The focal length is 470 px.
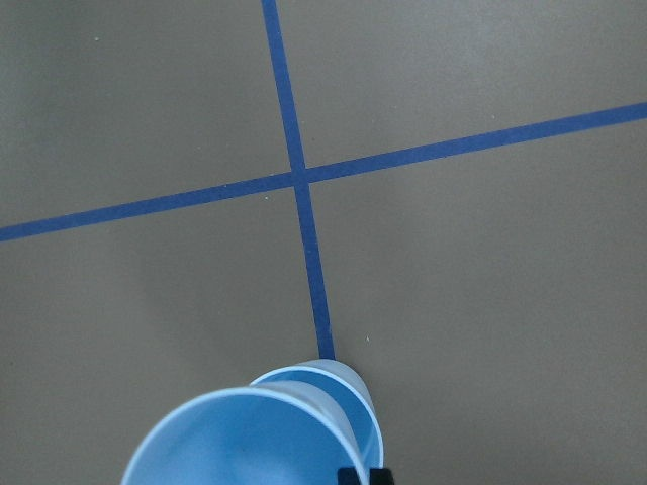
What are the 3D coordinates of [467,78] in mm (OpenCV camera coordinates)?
(93, -105, 301)

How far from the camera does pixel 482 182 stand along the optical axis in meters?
0.295

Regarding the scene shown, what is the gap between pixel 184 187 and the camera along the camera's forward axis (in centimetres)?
32.3

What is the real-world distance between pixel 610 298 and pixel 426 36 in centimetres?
20.1

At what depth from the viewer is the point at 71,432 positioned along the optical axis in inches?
12.67

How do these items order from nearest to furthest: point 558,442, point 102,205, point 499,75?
point 558,442, point 499,75, point 102,205

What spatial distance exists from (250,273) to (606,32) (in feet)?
0.897

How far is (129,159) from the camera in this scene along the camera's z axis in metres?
0.331

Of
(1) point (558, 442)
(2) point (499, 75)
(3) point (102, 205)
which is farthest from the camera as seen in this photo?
(3) point (102, 205)

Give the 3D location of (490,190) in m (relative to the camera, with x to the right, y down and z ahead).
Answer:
(0.105, -0.032, 0.294)

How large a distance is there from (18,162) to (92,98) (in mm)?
73

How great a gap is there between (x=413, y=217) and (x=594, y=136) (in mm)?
121

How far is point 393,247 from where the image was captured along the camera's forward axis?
300mm

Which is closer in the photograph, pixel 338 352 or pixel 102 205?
pixel 338 352

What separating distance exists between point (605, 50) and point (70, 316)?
39.6 centimetres

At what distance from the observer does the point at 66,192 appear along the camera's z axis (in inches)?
13.23

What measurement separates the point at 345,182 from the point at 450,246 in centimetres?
7.9

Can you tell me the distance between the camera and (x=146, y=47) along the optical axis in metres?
0.335

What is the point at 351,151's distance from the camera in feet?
1.012

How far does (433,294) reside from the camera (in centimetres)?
29.4

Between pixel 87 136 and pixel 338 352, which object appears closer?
pixel 338 352

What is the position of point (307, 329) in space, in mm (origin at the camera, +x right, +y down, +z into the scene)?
(-10, 58, 304)

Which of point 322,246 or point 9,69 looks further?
point 9,69
